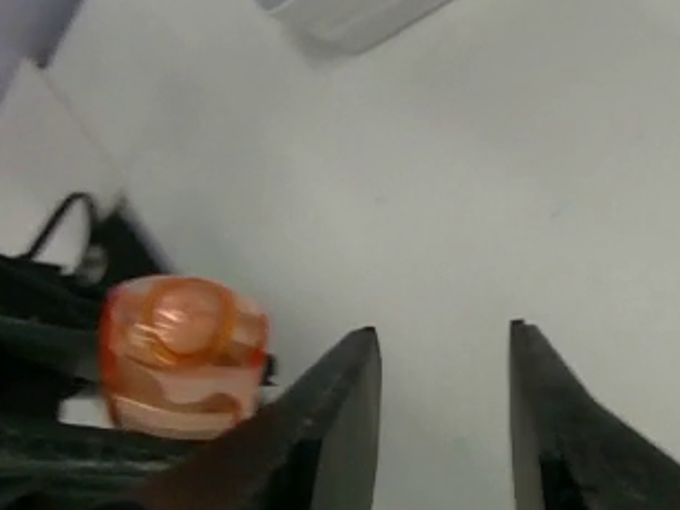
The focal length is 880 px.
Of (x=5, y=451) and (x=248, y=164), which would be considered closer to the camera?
(x=5, y=451)

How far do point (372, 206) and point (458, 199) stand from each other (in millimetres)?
56

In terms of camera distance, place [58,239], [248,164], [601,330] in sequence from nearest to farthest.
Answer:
[601,330] < [248,164] < [58,239]

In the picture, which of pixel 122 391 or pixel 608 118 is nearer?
pixel 122 391

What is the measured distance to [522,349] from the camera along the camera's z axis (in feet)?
0.42

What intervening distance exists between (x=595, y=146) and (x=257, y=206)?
221 millimetres

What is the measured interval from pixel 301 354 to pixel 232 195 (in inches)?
4.52

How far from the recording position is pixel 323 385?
11.7 cm

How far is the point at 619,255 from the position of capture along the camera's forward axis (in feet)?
1.24

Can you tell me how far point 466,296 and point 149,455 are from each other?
0.27 m

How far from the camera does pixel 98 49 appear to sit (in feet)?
2.19

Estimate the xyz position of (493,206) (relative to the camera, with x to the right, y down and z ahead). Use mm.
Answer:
(76, -24, 426)

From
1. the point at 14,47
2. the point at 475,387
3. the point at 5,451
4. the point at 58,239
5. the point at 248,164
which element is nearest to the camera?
the point at 5,451

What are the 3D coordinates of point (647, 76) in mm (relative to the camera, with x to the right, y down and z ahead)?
(139, -81, 378)

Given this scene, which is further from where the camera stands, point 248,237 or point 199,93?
point 199,93

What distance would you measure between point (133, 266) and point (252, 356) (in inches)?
19.17

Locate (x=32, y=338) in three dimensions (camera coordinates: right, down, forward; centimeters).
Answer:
(-6.0, 1.7, 18.5)

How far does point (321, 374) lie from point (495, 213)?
1.031 feet

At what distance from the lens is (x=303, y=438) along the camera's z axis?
9.7 centimetres

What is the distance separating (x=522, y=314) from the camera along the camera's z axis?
409 millimetres

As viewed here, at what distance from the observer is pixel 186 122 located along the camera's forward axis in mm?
590

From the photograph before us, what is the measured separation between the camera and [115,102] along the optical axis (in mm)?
644

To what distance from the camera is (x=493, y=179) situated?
1.402 ft
